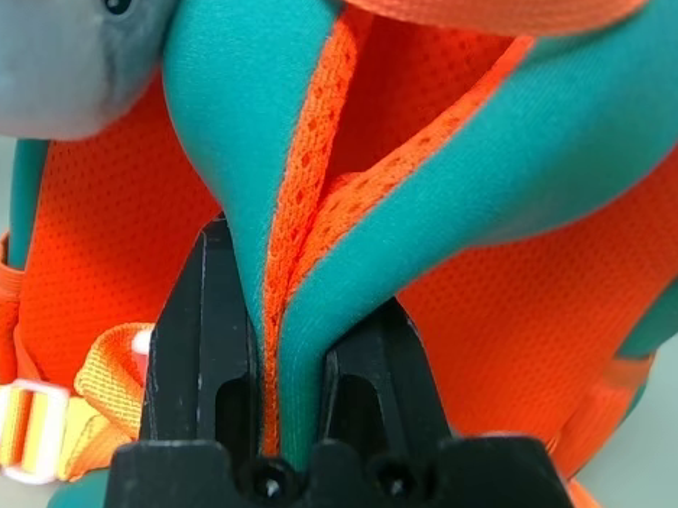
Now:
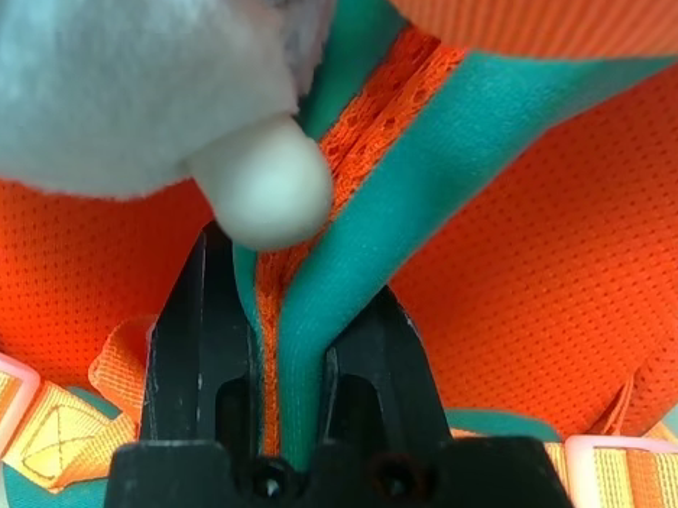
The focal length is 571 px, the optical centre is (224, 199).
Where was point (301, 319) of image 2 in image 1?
moved
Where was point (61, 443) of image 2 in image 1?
out of view
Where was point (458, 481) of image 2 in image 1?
on the gripper
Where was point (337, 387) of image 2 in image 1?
on the gripper
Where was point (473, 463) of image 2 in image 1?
on the gripper
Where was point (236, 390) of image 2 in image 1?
on the gripper
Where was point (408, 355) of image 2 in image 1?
on the gripper
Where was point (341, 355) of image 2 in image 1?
on the gripper
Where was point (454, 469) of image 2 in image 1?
on the gripper
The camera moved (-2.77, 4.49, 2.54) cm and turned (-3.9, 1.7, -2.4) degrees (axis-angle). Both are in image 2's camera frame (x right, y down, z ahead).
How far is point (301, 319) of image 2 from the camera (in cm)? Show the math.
Same point in image 1: it moved, so can't triangulate
Estimated depth ~ 8.5 cm
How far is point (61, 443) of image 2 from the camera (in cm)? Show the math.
Same point in image 1: out of view, so can't triangulate
Estimated depth ~ 14.2 cm
